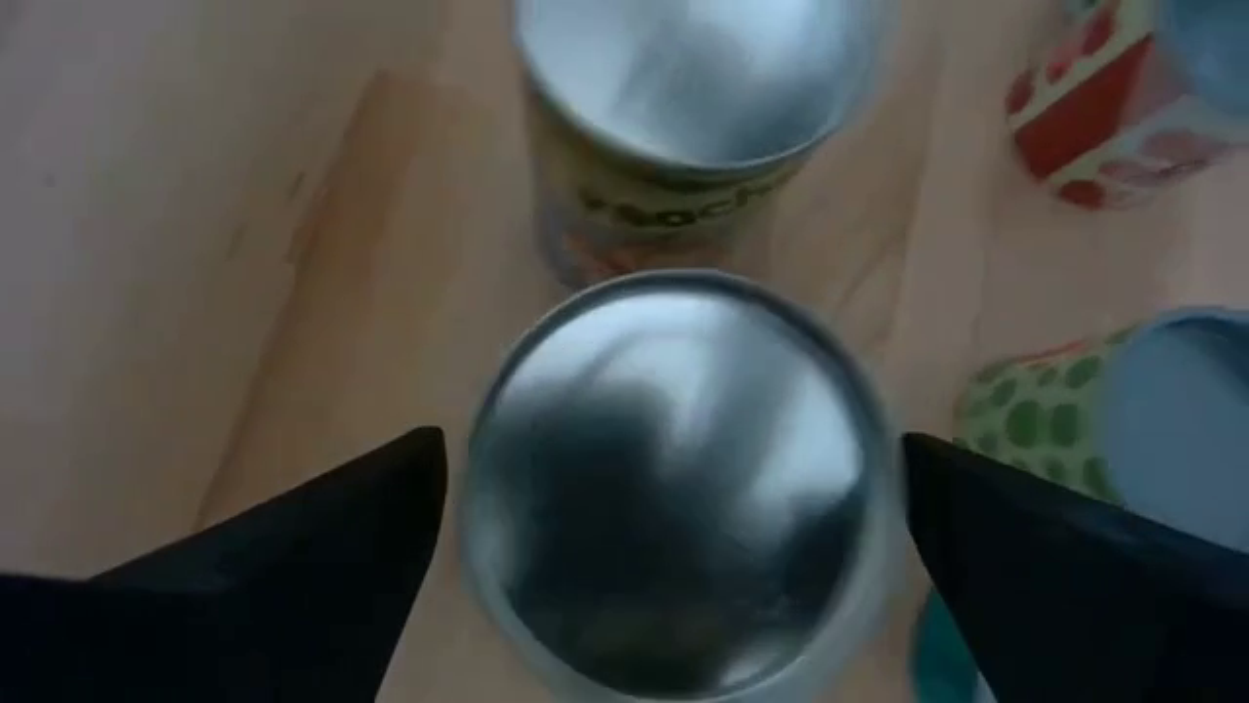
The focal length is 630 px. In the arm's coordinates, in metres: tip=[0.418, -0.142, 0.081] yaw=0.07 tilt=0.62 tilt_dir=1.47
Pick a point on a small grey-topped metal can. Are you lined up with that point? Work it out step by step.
Small grey-topped metal can: pixel (684, 491)
Going straight down, the gripper lands at: (687, 467)
Gap right in the picture ≈ -0.003 m
Gap up in the picture ≈ -0.005 m
Picture right, in the arm's axes = (cos(yaw), sin(yaw)) = (cos(0.07), sin(0.07)) = (0.998, 0.070)
Picture up, in the arm's axes = (-sin(yaw), cos(yaw)) = (-0.070, 0.998)
Move = gap right × picture right + gap up × picture up = -0.003 × (0.998, 0.070) + (-0.005) × (-0.070, 0.998) = (-0.003, -0.005) m
New position = tip + move = (0.418, -0.142) + (-0.003, -0.005) = (0.415, -0.147) m
Distance to move = √((-0.003)² + (-0.005)²) = 0.006 m
Lined up (within 0.02 m)? 0.006 < 0.02, so yes
